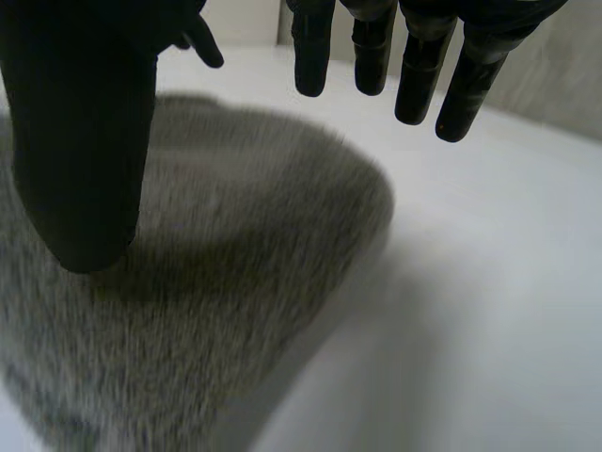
Operator: What's the camera's distance to the spot at [558, 151]? No need to be exact.
Robot: Around 54 cm.
Operator: The spot at [270, 24] from the spot at [557, 84], distance? No need to be exact.
Robot: Estimated: 66 cm.
Operator: So how far away from us is the spot at [557, 84] in this picture? No need to be exact.
Robot: It's 55 cm away.
Operator: camera distance: the spot at [456, 40] less than the spot at [270, 24]? (Y/N)
Robot: Y
Operator: How far is the spot at [485, 123] from me, looking through this camera? No need to be exact.
Robot: Around 58 cm.
